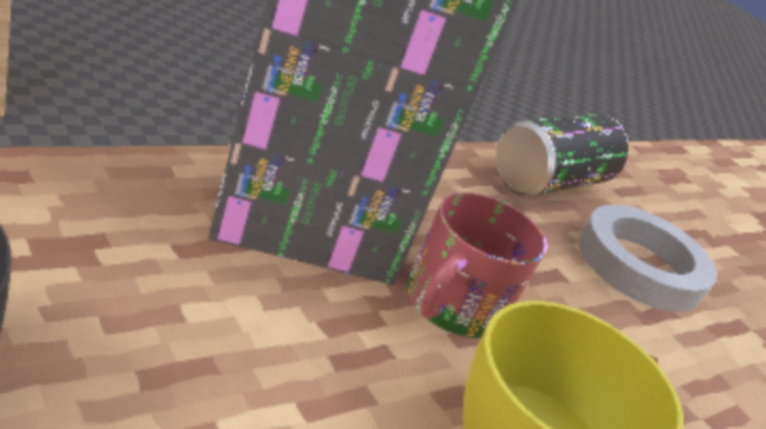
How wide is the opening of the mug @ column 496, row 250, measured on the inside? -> 2.9 inches
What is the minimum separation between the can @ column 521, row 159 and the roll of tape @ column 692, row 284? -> 1.3 inches
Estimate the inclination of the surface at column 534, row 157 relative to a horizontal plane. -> 90°
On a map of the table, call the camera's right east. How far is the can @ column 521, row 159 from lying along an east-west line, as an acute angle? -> 38°
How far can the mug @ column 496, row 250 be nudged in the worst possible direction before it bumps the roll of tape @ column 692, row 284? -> 4.7 inches
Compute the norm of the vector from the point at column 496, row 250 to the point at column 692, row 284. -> 7.2 inches
